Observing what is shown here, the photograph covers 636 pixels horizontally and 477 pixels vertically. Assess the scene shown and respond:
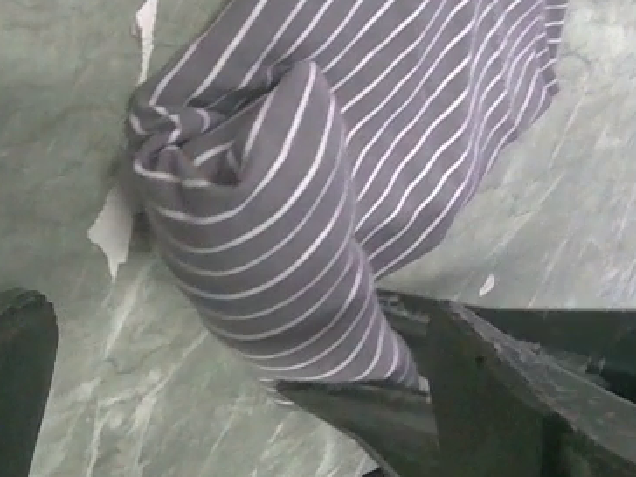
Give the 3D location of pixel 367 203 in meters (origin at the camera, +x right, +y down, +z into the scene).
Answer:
(0.012, -0.009, 0.194)

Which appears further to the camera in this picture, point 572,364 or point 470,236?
point 470,236

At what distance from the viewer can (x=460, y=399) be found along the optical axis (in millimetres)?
124

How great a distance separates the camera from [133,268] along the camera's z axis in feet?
0.55

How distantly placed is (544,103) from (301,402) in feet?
0.43

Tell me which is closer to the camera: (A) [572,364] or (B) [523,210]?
(A) [572,364]

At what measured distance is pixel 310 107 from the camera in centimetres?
15.0

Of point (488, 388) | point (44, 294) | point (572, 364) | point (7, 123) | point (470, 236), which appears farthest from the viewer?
point (470, 236)

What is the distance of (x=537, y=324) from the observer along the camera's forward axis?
18.2cm

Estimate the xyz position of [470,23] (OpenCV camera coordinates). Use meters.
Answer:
(0.038, -0.054, 0.191)

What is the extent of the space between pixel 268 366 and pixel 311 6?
0.255 ft

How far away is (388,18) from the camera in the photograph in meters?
0.17

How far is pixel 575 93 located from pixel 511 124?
0.234 ft

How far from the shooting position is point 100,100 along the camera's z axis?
144 mm

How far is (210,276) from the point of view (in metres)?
0.15

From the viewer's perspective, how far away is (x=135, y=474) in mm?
197

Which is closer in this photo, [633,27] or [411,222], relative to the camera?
[411,222]

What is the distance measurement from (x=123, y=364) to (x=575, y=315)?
107 mm

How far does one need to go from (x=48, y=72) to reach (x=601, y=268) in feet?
1.03

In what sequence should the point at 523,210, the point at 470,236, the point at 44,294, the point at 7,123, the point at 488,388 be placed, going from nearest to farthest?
1. the point at 488,388
2. the point at 7,123
3. the point at 44,294
4. the point at 470,236
5. the point at 523,210

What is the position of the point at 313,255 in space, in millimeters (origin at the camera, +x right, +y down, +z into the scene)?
(-1, 3, 152)

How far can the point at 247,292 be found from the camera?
15.0 cm

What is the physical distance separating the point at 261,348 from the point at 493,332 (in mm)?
56
